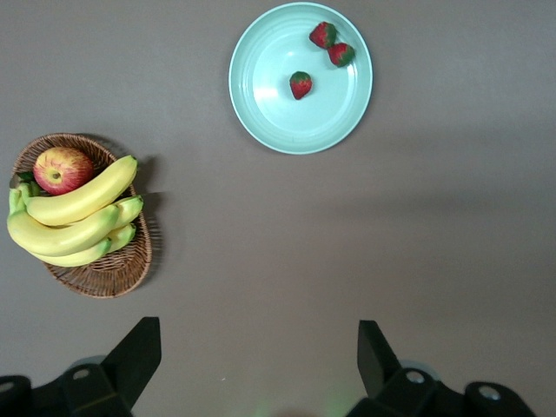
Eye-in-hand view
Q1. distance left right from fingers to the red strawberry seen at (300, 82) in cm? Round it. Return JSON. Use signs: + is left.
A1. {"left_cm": -4}

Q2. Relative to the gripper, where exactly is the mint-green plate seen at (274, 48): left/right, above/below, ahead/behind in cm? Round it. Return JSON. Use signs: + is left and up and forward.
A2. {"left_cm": 0, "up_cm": 27, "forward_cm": 33}

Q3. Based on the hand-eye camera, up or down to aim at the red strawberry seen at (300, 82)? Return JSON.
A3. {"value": "up"}

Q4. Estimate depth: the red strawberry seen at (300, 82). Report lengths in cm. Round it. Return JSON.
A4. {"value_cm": 46}

